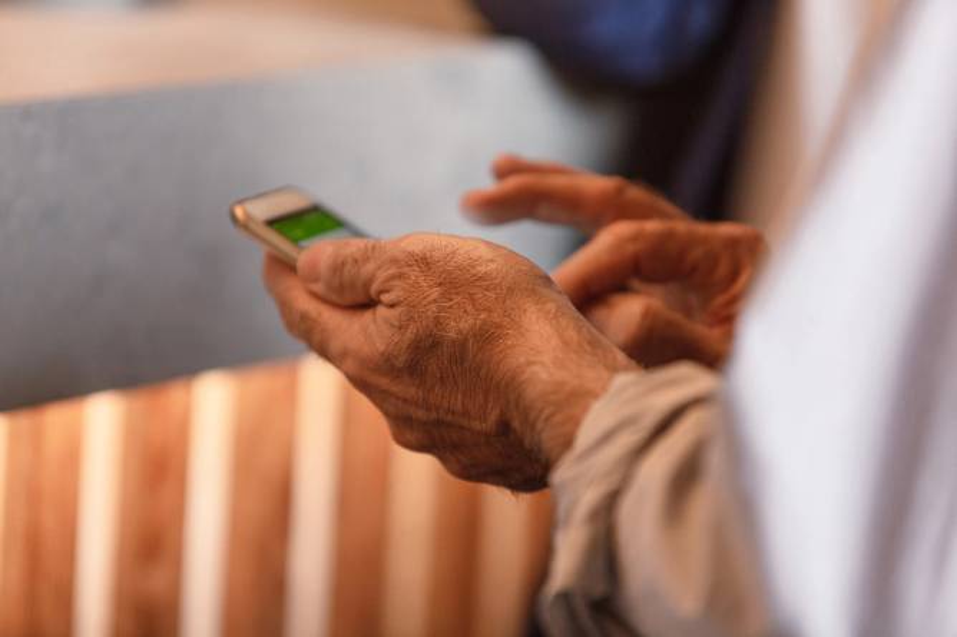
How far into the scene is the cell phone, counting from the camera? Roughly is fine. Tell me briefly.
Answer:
Roughly 84 cm from the viewpoint.
